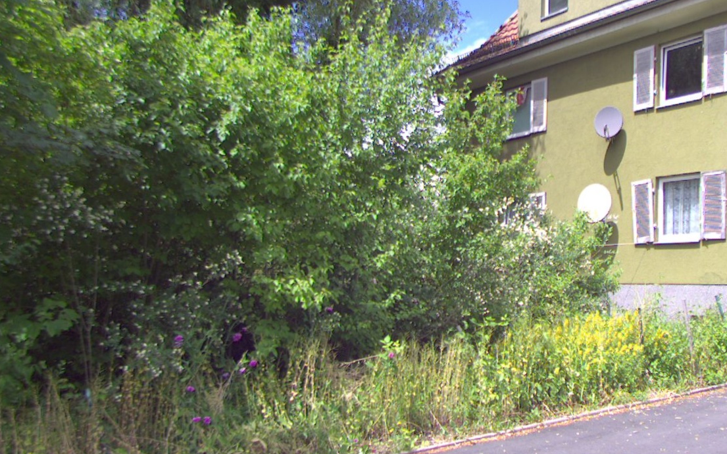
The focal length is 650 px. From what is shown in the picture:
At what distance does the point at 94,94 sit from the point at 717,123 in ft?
36.9

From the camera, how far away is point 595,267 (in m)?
11.5

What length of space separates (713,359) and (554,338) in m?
3.23

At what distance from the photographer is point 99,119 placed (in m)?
4.99

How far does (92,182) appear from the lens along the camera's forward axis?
5.63 metres

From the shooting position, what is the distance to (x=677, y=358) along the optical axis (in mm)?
8245

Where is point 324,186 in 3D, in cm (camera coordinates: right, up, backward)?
(-42, 41, -724)

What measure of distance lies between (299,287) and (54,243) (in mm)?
1961

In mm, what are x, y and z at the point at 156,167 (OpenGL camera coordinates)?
(-1675, 458, -5558)

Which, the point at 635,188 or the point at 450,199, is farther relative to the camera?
the point at 635,188

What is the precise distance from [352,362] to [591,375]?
2781 mm

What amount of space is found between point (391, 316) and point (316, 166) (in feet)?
5.68

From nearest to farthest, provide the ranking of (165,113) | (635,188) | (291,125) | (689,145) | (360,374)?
(165,113) < (291,125) < (360,374) < (689,145) < (635,188)

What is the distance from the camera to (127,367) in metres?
4.55

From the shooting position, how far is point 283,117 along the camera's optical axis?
5.80 metres

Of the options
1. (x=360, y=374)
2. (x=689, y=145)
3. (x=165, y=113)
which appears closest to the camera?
(x=165, y=113)

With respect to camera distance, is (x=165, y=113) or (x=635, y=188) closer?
(x=165, y=113)

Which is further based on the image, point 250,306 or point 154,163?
point 250,306

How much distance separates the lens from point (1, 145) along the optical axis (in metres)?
4.67

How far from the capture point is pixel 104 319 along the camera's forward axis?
6.20 m

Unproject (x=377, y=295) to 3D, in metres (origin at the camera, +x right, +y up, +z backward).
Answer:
(0.16, -0.74, -7.18)

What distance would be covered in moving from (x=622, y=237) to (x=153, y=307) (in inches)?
439

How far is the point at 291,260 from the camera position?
21.2 feet
